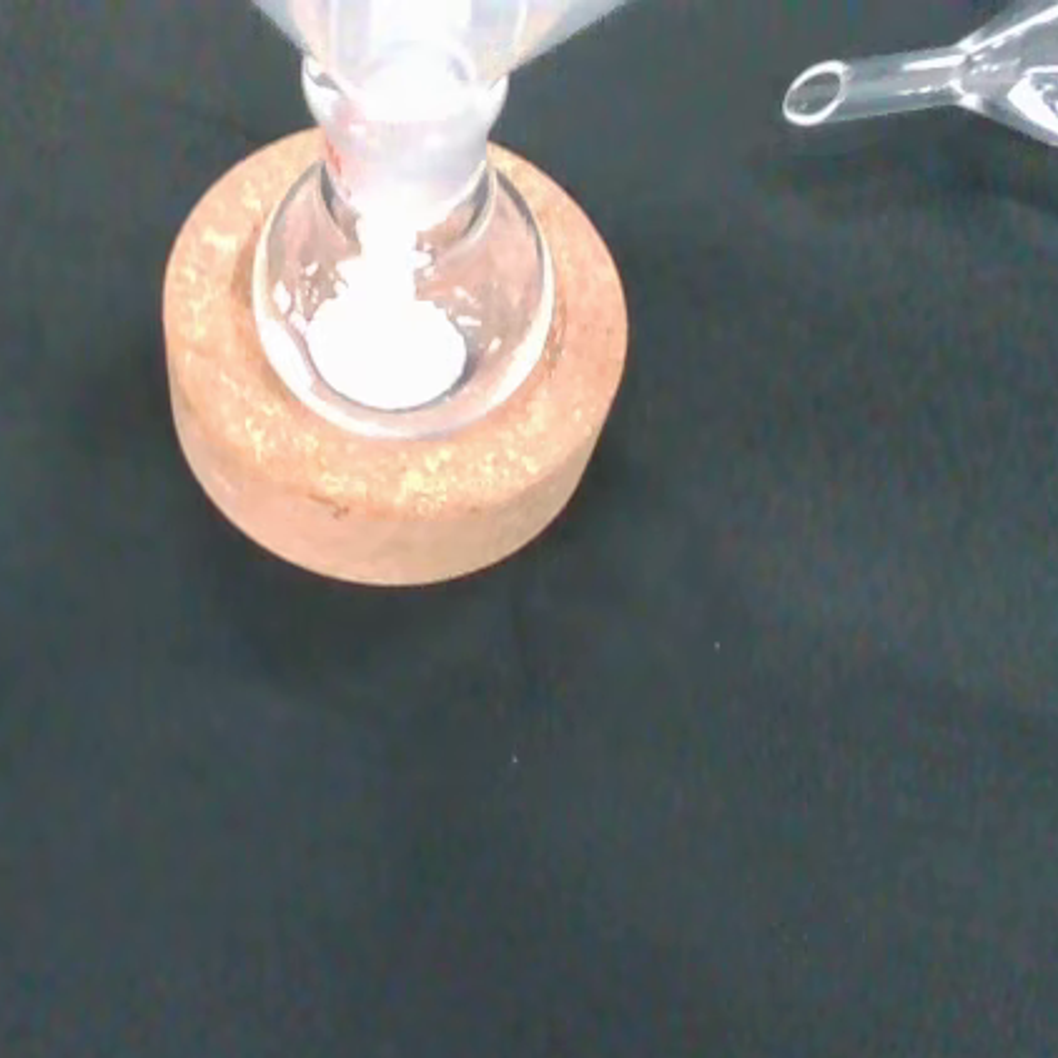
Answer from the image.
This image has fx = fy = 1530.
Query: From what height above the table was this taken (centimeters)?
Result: 24.3
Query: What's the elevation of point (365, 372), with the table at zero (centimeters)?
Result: 3.2
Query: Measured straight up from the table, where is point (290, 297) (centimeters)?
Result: 3.6
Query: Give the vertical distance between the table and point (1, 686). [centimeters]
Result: 0.0
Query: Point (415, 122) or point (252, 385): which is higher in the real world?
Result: point (415, 122)
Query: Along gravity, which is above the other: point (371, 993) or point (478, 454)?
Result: point (478, 454)
